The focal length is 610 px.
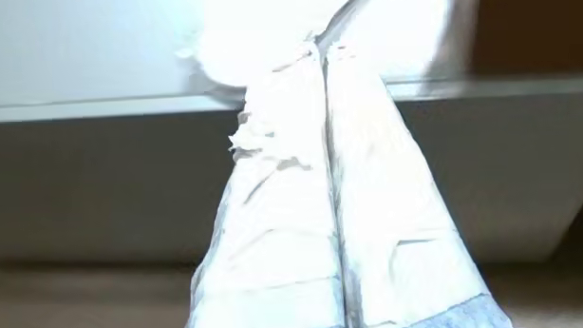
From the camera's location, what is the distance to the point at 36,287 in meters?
1.26

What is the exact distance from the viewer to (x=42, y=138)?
0.69m

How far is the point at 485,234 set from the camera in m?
0.92

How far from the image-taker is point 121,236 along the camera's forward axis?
1.01 m

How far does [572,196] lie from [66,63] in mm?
619

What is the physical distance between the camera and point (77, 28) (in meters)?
0.69

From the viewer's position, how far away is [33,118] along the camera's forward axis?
25.30 inches

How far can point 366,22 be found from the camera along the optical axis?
608 millimetres

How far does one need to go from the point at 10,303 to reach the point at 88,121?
2.555ft

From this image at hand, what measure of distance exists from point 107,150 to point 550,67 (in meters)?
0.47

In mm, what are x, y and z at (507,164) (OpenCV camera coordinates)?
(238, -1, 686)

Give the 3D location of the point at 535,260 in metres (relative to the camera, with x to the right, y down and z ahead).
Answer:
(0.413, 0.159, 1.066)

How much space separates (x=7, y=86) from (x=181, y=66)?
20.8 cm

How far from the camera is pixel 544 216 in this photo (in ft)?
2.77

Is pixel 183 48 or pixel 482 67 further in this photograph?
pixel 183 48

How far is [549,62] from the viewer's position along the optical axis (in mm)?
507

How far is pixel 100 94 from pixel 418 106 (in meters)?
0.33

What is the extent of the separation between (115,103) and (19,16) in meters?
0.20

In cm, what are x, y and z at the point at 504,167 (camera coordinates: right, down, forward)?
(23.9, 0.3, 69.9)
